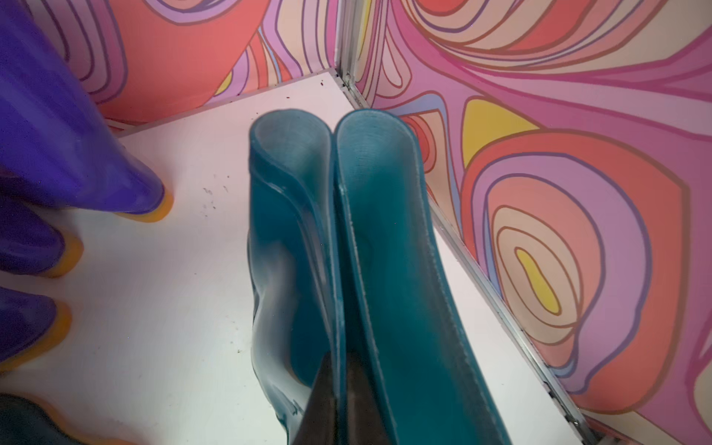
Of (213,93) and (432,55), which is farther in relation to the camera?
(213,93)

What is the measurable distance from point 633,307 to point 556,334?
11.8cm

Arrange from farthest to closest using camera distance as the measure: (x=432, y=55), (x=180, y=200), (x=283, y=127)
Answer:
(x=180, y=200) > (x=432, y=55) > (x=283, y=127)

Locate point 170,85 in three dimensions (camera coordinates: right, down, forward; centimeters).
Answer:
(-29.7, -21.9, 42.9)

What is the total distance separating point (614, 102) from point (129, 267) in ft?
1.839

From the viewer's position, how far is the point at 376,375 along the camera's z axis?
76mm

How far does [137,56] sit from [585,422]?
32.50 inches

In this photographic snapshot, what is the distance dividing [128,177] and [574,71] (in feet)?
1.588

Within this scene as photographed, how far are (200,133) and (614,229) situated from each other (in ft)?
1.875

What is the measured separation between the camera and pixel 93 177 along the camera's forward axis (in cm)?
27.3

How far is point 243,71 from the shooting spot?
47.1 cm

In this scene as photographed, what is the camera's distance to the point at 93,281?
0.334 metres

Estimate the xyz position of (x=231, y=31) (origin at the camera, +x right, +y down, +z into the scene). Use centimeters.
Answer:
(-18.5, -29.6, 41.3)

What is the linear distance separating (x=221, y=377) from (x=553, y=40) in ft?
1.589

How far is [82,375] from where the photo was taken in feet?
0.966

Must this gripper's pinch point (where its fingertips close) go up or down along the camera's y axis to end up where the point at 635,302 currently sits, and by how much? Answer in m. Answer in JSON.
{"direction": "down", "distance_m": 0.025}

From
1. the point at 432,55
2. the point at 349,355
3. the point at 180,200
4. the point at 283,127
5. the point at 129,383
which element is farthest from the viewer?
the point at 180,200

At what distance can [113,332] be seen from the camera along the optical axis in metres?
0.314

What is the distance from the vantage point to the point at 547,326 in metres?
0.361

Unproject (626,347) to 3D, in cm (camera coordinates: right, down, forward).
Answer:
(31.0, 12.7, 27.2)

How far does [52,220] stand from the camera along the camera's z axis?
35.6cm

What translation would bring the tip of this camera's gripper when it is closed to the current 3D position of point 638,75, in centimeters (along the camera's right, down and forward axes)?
(22.4, -15.5, 9.4)

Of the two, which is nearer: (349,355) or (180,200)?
(349,355)

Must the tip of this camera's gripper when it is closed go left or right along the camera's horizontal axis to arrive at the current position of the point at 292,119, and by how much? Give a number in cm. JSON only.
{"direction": "left", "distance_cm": 2.5}

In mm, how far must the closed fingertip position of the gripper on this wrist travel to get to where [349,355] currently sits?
17

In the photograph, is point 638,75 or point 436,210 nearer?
point 638,75

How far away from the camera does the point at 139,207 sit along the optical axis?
0.333 meters
